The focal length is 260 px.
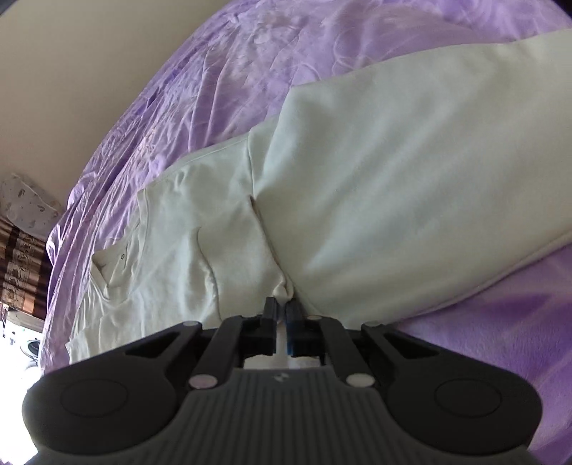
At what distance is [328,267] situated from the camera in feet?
0.490

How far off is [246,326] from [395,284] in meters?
0.072

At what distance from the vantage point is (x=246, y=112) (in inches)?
10.21

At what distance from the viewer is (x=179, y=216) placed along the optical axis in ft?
0.843

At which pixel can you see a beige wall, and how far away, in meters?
(89,71), 1.072 meters

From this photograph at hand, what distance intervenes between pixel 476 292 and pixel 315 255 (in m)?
0.093

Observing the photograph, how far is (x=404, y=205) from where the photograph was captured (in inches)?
5.13

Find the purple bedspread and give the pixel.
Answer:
(250, 71)

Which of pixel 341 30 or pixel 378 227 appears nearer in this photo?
pixel 378 227

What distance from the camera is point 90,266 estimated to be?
13.89 inches

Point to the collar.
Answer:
(114, 257)

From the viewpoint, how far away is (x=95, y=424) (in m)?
0.034

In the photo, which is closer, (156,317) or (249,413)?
(249,413)

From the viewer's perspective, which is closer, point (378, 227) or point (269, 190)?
point (378, 227)

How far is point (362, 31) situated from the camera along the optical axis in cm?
19.1

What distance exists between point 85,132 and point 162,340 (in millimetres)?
1892

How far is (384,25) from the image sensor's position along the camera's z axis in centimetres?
17.9

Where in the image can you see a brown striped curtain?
(22, 272)

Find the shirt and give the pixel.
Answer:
(393, 186)

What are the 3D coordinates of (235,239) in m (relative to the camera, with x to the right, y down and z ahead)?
(-0.031, 0.000, 0.186)

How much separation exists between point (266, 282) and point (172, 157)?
0.250 meters

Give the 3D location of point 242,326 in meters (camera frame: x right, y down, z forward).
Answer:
(-0.013, 0.032, 0.093)
